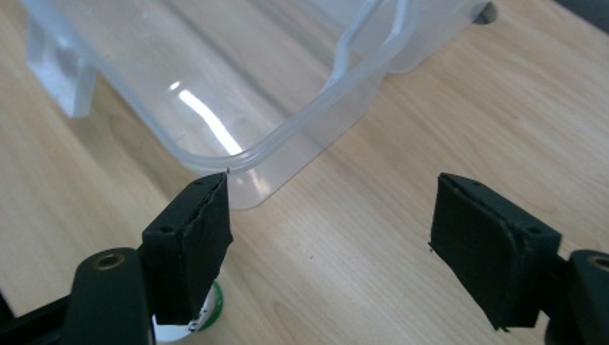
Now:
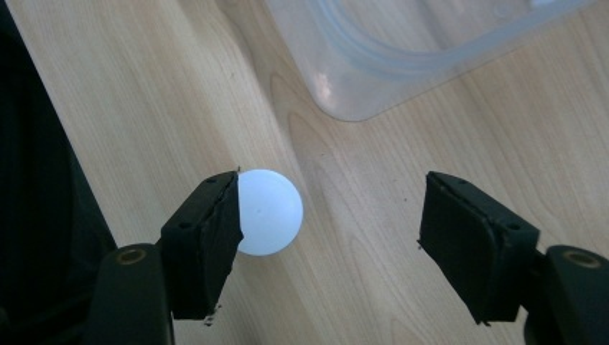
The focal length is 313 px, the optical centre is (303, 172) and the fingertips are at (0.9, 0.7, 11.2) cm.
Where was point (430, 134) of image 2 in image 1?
[315, 199]
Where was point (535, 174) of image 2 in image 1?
[408, 205]
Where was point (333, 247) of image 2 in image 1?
[262, 318]
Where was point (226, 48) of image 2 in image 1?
[137, 182]
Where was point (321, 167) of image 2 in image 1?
[235, 253]
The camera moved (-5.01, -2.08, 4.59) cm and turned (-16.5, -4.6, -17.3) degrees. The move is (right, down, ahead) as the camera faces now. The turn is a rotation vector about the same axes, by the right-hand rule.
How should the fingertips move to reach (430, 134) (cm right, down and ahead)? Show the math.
Same point in image 1: (315, 199)
Lens distortion: small
With the camera's turn undone = (315, 199) rotated by (16.5, 4.6, 17.3) degrees = (345, 115)
Disparity in x = 345 - 430 = -85 px
Pixels from centre = 345 - 303 = 42 px
Depth = (focal length * move right - pixels from centre * move ahead) / disparity = (313 * (-5.01) - 42 * 4.59) / (-85) = (-1568.13 - 192.78) / (-85) = -1760.91 / (-85) = 20.7 cm
Right of the camera = (x - centre x) * depth / focal length = (430 - 303) * 20.7 / 313 = 8.4 cm
Down from the camera = (y - centre y) * depth / focal length = (134 - 172) * 20.7 / 313 = -2.5 cm
Offset = (right, down, depth) - fingertips = (8.4, -2.5, 20.7) - (0.9, 0.7, 11.2) = (7.5, -3.2, 9.5) cm
Would closing now pinch that exact spot? no
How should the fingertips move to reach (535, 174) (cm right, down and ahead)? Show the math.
Same point in image 1: (408, 205)
Lens distortion: small
With the camera's turn undone = (408, 205) rotated by (16.5, 4.6, 17.3) degrees = (435, 150)
Disparity in x = 435 - 535 = -100 px
Pixels from centre = 435 - 303 = 132 px
Depth = (focal length * move right - pixels from centre * move ahead) / disparity = (313 * (-5.01) - 132 * 4.59) / (-100) = (-1568.13 - 605.88) / (-100) = -2174.01 / (-100) = 21.7 cm
Right of the camera ~ 16.2 cm
Down from the camera ~ 0.2 cm
Offset = (right, down, depth) - fingertips = (16.2, 0.2, 21.7) - (0.9, 0.7, 11.2) = (15.3, -0.5, 10.5) cm
Would closing now pinch that exact spot? no
